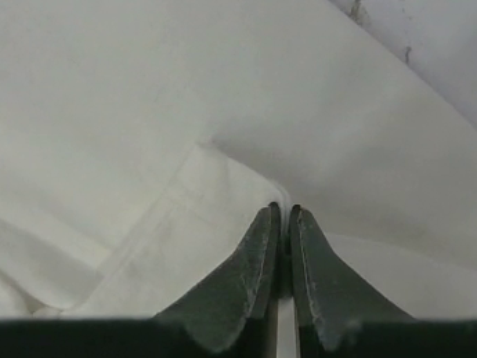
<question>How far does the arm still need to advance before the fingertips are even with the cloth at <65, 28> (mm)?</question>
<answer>48 mm.</answer>
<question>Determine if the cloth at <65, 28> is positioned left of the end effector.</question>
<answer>Yep.</answer>
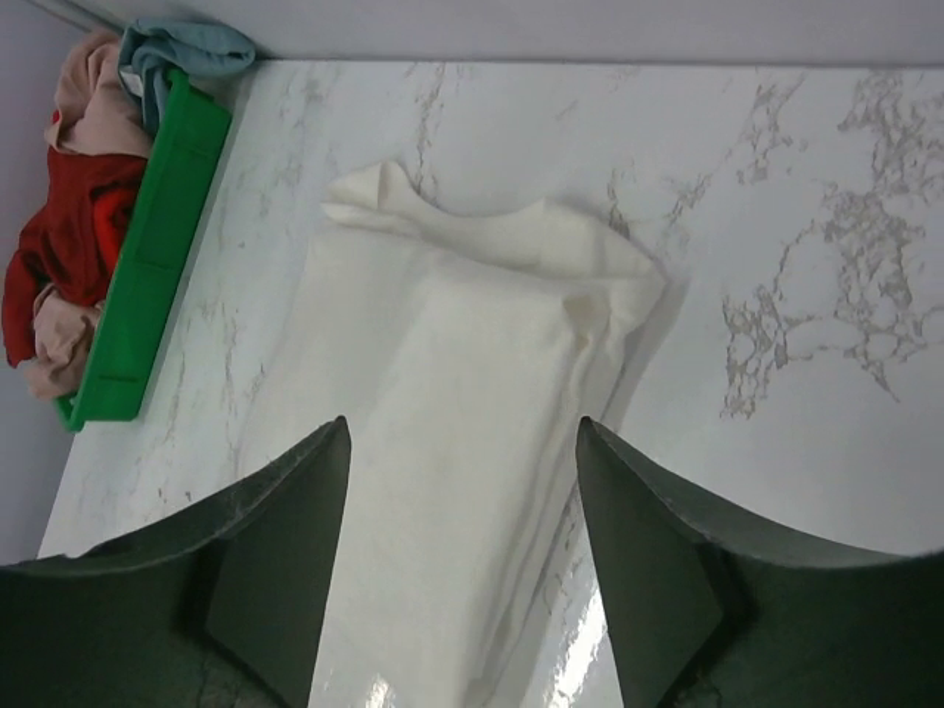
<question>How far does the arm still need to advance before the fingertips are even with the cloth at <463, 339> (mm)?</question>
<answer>100 mm.</answer>
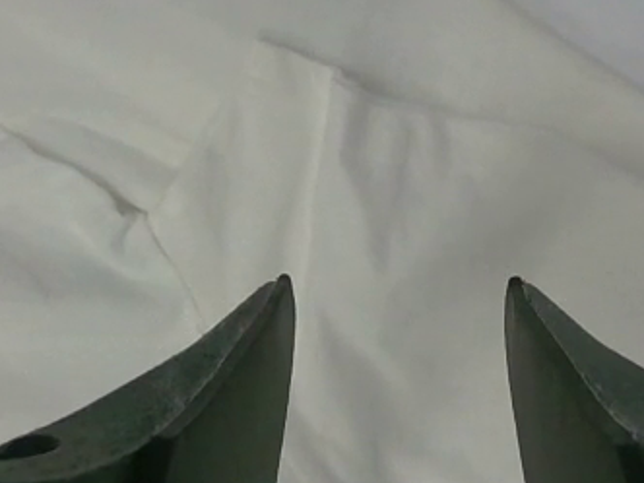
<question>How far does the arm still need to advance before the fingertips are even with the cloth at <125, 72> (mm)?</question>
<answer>120 mm.</answer>
